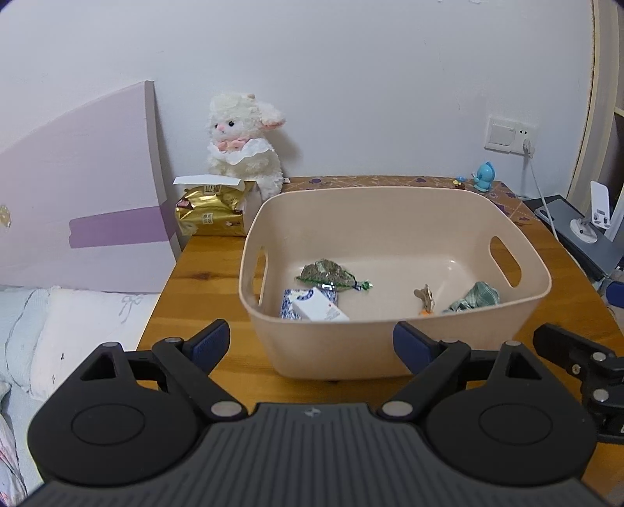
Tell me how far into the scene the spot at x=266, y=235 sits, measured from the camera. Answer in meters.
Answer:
0.332 meters
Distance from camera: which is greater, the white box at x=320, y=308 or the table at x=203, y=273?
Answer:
the table
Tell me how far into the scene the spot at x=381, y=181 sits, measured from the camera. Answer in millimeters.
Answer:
637 millimeters
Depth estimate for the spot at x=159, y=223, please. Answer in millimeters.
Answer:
612 millimeters
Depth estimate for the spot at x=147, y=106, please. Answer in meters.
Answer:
0.500 meters
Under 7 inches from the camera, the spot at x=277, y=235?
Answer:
no
